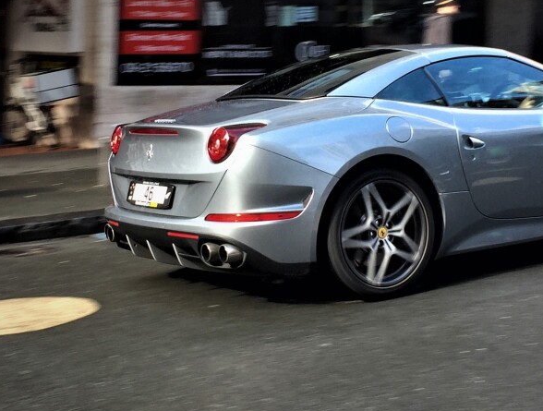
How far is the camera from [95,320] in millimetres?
6358

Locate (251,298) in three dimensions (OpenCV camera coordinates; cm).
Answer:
(-11, 53, 663)

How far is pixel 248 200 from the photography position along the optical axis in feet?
20.0

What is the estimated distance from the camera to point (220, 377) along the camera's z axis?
16.8 ft

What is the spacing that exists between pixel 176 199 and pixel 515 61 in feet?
7.91

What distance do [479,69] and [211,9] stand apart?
28.0 ft

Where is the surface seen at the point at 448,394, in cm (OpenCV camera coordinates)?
(72, 77, 468)

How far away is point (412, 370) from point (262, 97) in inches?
98.6

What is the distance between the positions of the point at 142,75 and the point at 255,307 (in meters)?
8.96

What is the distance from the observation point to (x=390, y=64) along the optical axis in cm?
691

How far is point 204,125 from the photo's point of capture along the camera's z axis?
6.41 meters

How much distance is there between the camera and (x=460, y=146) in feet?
21.7

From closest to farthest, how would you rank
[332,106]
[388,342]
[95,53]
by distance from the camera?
1. [388,342]
2. [332,106]
3. [95,53]

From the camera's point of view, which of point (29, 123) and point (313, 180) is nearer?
point (313, 180)

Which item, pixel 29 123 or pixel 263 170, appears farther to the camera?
pixel 29 123

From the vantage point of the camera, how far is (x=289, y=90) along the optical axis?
22.9 ft

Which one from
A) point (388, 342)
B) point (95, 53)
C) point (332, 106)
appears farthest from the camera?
point (95, 53)

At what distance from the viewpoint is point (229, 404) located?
474 centimetres

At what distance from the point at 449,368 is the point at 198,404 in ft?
3.63

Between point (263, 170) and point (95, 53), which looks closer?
point (263, 170)

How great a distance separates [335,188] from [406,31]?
11433mm

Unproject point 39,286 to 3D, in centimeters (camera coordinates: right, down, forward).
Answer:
(-145, 51, 746)

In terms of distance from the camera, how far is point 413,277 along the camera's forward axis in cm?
648
